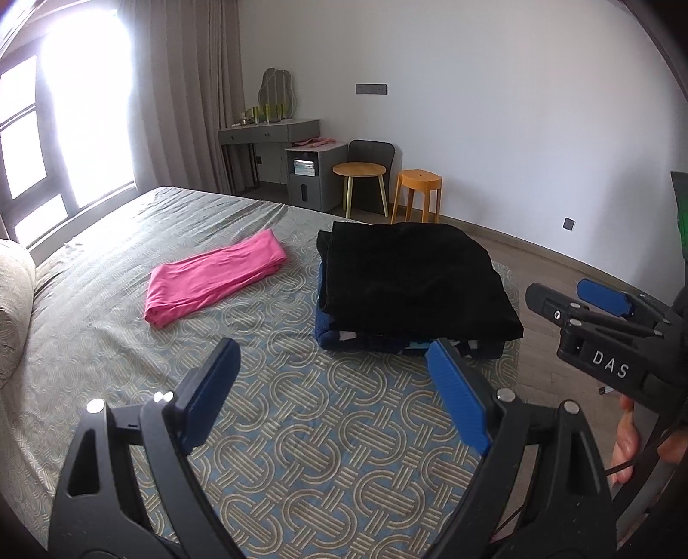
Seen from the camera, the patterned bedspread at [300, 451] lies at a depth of 278 mm.
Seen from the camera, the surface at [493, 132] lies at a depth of 1360 mm.
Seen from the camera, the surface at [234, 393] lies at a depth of 339 mm.
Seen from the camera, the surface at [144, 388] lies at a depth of 335 mm.
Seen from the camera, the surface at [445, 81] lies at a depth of 1342 mm.
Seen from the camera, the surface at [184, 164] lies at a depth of 2001 mm.
